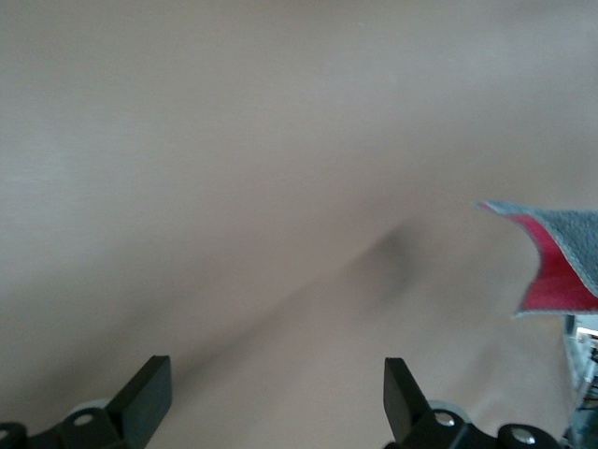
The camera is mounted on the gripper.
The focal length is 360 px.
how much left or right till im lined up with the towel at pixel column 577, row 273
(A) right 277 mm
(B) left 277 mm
(A) right 277 mm
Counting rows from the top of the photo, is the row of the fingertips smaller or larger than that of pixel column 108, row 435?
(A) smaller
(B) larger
(A) smaller
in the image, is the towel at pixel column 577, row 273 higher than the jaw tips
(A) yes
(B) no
(A) yes
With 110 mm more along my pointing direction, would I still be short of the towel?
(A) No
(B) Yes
(B) Yes
